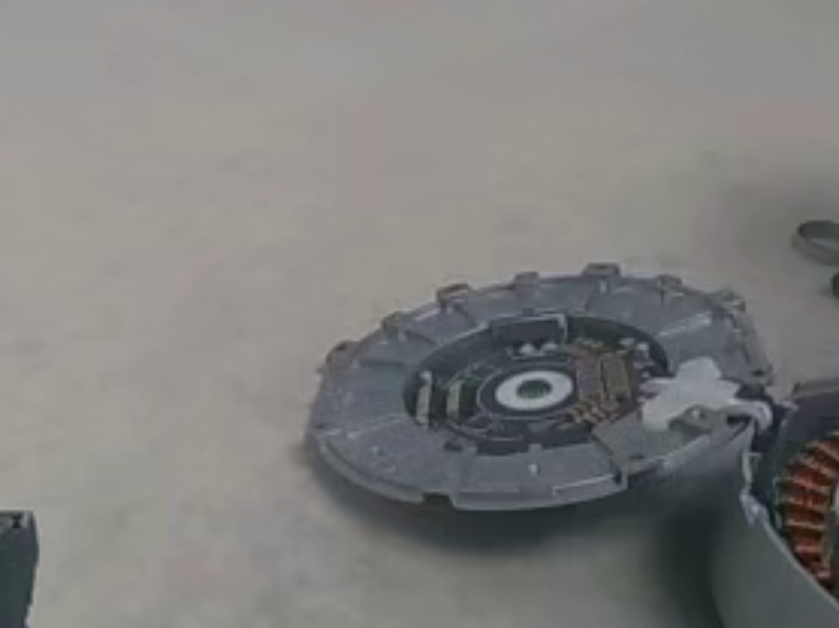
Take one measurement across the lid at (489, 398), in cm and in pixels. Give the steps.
True span ≈ 8.0 cm
Endpoints: (312, 428), (762, 353)
Span in the image = √((762 − 312)² + (428 − 353)²) = 456 px
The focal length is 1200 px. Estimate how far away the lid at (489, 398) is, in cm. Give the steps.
Distance = focal length × true span / span in the image = 1200 × 8.0 / 456 = 21.1 cm
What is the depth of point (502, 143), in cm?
34.3
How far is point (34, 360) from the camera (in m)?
0.245
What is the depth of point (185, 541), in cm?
20.2
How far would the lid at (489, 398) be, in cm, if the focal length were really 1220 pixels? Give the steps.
Distance = focal length × true span / span in the image = 1220 × 8.0 / 456 = 21.4 cm
